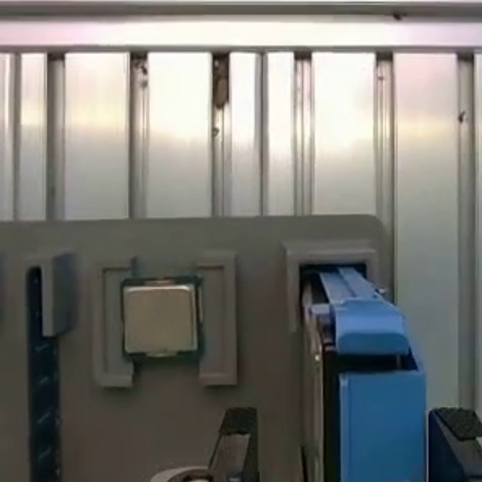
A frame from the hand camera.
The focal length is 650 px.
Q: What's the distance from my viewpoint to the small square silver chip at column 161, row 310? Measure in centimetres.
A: 28.8cm
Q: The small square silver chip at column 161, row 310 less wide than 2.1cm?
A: nope
